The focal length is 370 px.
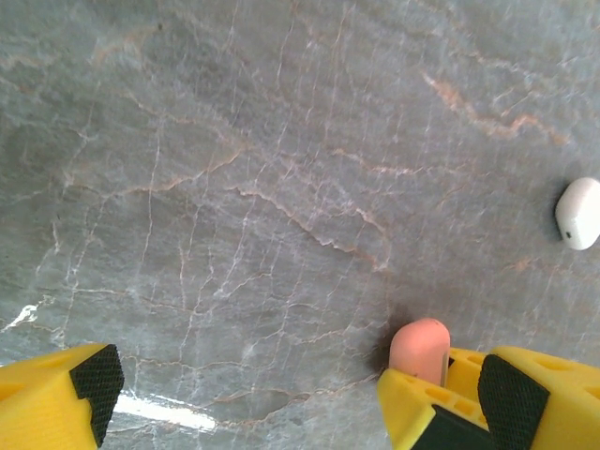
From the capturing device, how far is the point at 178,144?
133mm

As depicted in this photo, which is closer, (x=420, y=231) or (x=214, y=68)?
(x=214, y=68)

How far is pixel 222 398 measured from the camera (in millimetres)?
166

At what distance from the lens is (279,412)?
0.186 metres

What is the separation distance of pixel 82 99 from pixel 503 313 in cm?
31.3

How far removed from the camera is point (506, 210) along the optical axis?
0.857ft

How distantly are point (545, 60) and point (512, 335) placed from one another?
8.42 inches

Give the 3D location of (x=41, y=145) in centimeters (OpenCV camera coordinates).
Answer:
(-7.7, -2.4, 11.1)

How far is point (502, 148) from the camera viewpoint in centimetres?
24.2

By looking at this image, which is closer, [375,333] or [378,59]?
[378,59]

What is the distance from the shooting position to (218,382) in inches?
6.42

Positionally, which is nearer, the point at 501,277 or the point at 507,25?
the point at 507,25

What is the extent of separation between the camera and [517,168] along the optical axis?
0.258 meters

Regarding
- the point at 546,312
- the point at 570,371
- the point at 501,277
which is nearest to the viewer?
the point at 570,371

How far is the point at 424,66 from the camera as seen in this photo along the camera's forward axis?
189 mm

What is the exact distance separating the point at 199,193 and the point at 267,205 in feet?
0.099

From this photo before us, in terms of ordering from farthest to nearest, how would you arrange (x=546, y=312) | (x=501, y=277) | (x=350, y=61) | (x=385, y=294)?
(x=546, y=312)
(x=501, y=277)
(x=385, y=294)
(x=350, y=61)

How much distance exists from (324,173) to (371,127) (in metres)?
0.035

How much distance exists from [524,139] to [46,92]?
0.276 metres

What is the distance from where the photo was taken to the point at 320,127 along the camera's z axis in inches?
6.42

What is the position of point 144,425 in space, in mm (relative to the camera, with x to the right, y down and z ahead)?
(-61, 81, 149)

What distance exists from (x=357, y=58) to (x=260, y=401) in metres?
0.168

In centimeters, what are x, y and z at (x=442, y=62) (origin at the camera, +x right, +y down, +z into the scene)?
(7.8, -8.7, 19.5)
